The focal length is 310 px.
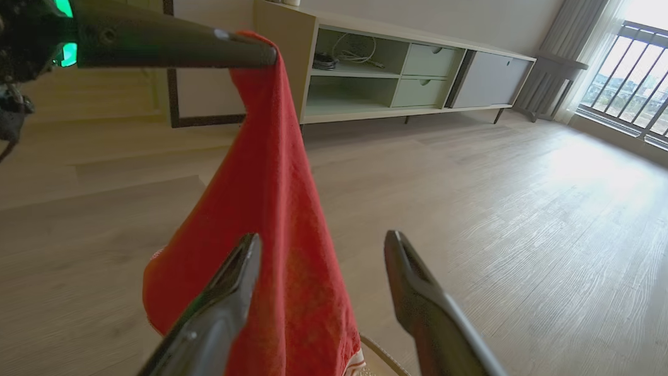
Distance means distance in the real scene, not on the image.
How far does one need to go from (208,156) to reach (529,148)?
2.057m

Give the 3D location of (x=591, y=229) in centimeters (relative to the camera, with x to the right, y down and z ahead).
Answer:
(109.2, 17.8, 134.5)

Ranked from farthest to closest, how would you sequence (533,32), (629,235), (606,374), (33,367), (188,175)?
(533,32) → (629,235) → (188,175) → (606,374) → (33,367)

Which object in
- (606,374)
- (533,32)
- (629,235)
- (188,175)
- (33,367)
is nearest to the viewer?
(33,367)

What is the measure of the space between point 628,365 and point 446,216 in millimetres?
612

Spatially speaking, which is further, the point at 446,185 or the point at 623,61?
the point at 623,61

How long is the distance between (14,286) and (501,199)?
1.620m

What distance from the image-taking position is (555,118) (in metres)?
3.099

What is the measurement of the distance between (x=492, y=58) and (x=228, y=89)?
1492mm

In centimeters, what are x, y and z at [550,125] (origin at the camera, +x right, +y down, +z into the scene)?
(199.7, -57.9, 294.4)

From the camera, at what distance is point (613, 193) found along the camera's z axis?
5.862 ft

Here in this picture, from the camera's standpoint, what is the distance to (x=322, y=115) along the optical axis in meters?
1.277

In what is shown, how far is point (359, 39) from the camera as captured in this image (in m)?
1.465

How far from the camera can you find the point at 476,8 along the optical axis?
220.6 centimetres

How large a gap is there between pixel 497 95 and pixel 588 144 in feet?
3.874

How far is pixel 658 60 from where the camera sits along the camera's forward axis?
274.9 cm

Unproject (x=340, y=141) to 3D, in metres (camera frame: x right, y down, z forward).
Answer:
(0.034, -0.233, 1.563)

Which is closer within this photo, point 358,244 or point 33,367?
point 33,367

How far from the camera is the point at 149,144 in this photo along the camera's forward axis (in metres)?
1.168

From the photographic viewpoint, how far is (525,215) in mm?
1313

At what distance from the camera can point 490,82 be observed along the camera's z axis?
1985 millimetres

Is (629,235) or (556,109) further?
(556,109)

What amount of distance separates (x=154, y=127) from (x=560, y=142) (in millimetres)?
2814
